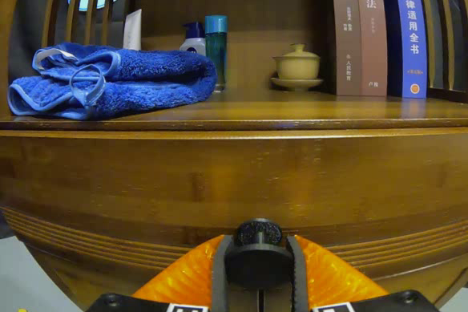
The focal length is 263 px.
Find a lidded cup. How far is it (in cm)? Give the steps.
Pixel: (296, 64)
Edges: (276, 68), (319, 66)
Size in pixels = √((319 - 276)² + (68 - 66)²) = 43 px
Physical size ≈ 6.8 cm
Distance from the camera = focal length · physical size / size in pixels = 263 · 6.8 / 43 = 41.6 cm
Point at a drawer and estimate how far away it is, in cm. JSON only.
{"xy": [256, 193], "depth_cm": 15.3}
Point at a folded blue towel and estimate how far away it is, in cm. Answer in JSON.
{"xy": [112, 80], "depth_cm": 17.4}
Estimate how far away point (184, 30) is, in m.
0.457
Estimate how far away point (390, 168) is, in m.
0.150
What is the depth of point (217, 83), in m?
0.411
